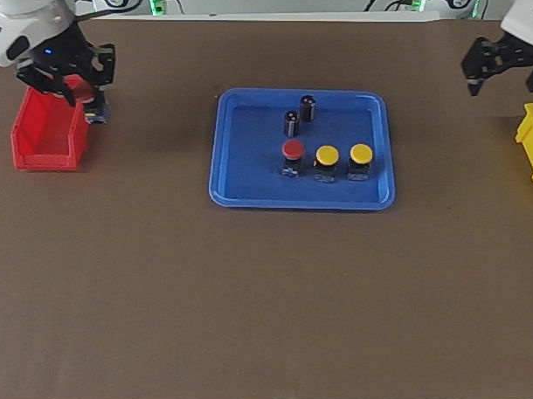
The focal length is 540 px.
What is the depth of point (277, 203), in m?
0.95
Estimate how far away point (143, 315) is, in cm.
85.4
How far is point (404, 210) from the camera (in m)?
0.97
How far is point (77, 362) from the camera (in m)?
0.81
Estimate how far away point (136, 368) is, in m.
0.81
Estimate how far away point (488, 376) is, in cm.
80.5
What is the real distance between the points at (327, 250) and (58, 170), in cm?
51.3
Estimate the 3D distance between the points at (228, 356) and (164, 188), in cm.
32.1
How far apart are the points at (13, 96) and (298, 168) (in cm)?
60.3
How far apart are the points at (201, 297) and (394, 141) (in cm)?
46.4
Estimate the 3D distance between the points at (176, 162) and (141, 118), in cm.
13.2
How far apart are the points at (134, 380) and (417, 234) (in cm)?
51.5
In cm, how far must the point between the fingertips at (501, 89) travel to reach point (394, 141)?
28.1
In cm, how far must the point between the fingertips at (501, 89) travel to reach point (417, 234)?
29.7
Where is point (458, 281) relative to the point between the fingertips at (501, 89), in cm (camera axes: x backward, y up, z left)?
-9.0, -31.5, 3.5
